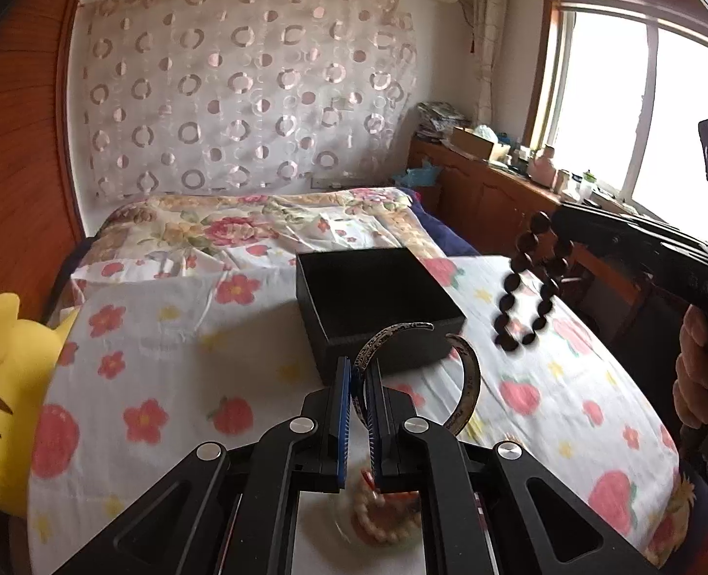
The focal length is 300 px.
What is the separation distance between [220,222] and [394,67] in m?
1.638

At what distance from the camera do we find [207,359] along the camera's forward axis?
249 mm

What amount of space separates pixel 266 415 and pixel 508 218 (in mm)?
1592

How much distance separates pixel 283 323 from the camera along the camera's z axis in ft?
0.989

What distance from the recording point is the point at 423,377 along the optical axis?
265mm

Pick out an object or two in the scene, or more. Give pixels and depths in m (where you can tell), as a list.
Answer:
- bedsheet (163,350): 0.246 m
- silver open bangle (419,379)

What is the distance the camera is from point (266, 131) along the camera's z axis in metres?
1.708

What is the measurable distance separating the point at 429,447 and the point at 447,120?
223.8 cm

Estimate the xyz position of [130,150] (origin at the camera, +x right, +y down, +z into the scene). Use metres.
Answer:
(-1.430, -0.877, 1.375)

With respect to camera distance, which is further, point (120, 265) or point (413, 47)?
point (413, 47)

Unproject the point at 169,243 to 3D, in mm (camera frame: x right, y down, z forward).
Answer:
(-629, -153, 876)

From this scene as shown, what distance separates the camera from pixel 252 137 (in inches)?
66.79

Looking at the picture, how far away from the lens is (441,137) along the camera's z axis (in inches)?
73.52

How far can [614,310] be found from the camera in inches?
44.51

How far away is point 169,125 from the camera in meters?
1.407

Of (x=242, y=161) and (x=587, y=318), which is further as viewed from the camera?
(x=242, y=161)

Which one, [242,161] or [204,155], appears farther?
[242,161]

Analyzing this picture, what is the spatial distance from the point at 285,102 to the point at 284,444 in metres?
2.029
